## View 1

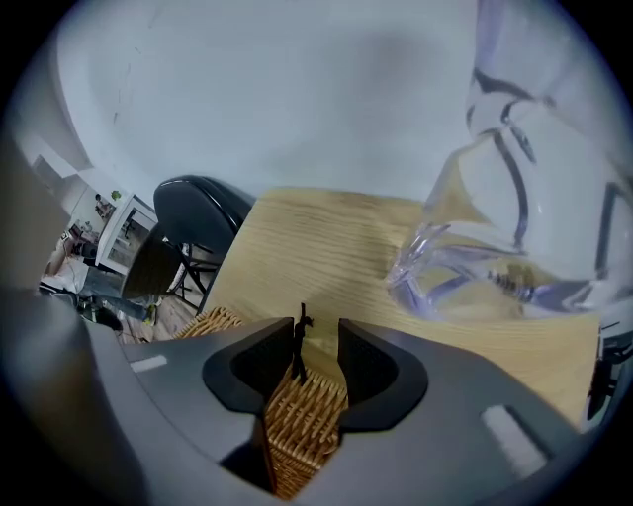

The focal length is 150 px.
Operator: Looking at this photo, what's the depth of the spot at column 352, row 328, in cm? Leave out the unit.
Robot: 8.3
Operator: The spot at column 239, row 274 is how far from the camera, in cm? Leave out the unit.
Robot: 15.1
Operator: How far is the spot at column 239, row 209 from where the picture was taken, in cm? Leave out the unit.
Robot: 21.5
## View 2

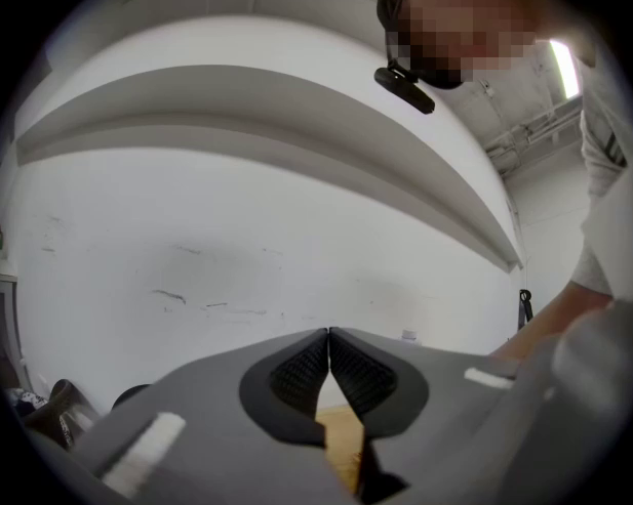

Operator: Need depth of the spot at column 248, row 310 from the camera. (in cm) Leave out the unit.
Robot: 28.2
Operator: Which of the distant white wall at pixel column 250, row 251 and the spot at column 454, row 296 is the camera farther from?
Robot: spot at column 454, row 296
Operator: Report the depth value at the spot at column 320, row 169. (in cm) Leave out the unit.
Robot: 40.4
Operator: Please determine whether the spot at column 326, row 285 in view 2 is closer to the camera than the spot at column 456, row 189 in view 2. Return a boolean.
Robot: True
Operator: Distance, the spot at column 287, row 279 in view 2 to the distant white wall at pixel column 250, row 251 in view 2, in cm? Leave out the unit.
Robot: 9.8
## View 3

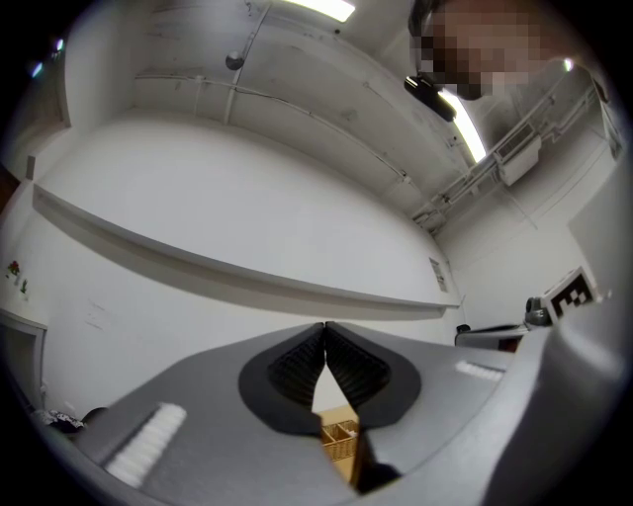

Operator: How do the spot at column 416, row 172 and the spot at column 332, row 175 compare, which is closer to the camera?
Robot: spot at column 332, row 175
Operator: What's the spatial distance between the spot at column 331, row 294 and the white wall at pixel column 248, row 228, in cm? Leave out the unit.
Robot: 67.3
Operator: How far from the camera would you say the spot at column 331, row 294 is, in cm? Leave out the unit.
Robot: 99.5
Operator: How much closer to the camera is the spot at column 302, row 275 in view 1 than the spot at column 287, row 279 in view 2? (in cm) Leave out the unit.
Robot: 18.6
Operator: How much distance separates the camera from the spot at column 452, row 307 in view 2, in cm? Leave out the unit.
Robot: 50.4
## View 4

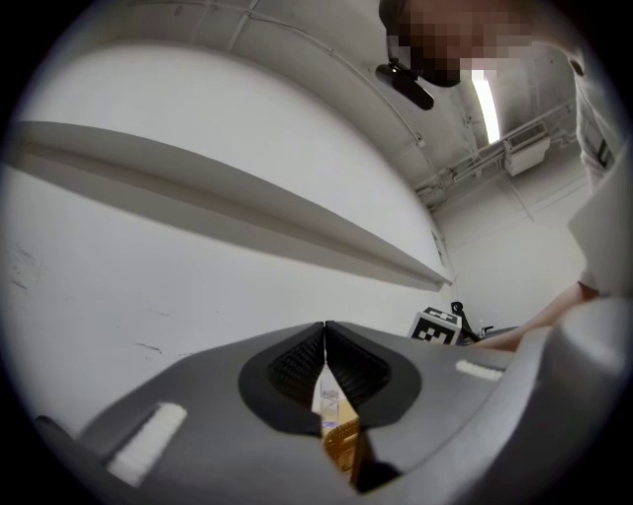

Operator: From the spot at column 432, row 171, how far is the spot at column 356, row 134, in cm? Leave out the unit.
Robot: 160.8
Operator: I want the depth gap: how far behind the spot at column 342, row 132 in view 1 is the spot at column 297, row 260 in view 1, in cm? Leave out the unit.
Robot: 4.4
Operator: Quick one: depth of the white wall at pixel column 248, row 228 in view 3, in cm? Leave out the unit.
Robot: 79.0
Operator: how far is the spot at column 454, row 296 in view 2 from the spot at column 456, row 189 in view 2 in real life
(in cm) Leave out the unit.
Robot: 46.2
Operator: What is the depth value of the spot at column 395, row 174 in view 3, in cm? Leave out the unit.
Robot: 176.2
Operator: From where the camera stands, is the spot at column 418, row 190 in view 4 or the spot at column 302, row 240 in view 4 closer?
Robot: spot at column 302, row 240 in view 4
